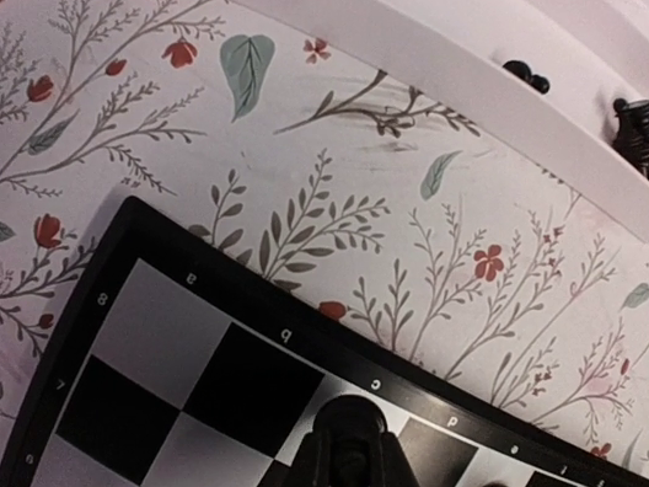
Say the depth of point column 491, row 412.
13.0 centimetres.
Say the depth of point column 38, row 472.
10.2 centimetres.
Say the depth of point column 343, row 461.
8.4 centimetres.
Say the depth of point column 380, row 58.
13.8 centimetres.
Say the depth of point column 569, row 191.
15.9 centimetres.
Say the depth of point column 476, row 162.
15.1 centimetres.
